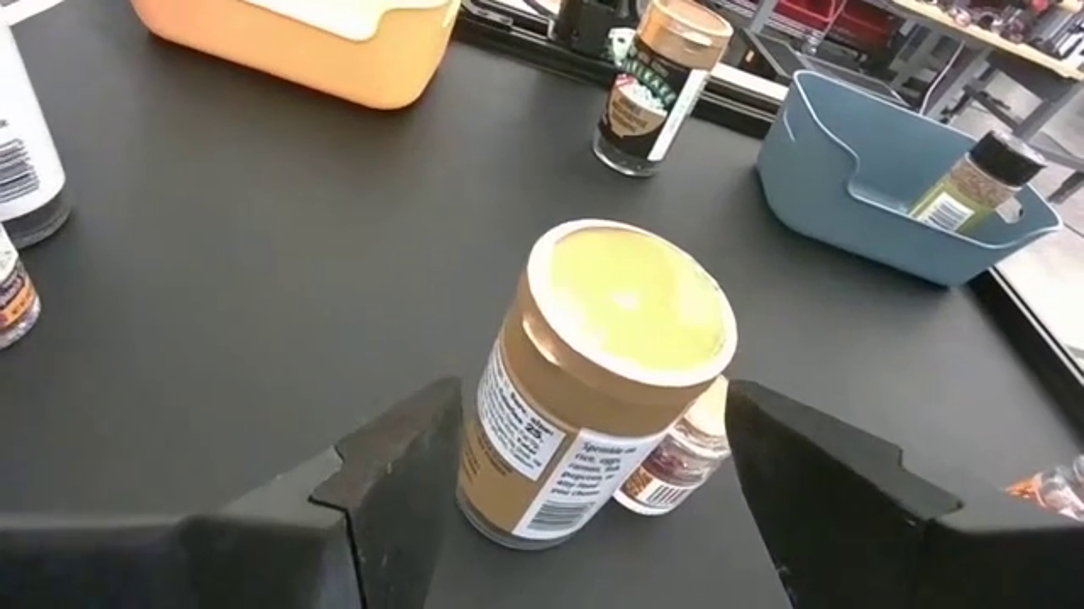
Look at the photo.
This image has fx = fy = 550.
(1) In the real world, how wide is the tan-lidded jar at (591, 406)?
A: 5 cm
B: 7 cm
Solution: A
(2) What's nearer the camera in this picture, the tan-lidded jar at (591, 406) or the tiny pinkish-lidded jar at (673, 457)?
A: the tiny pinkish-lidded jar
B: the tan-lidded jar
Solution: B
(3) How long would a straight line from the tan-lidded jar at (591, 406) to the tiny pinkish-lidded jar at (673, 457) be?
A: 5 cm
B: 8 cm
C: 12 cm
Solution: B
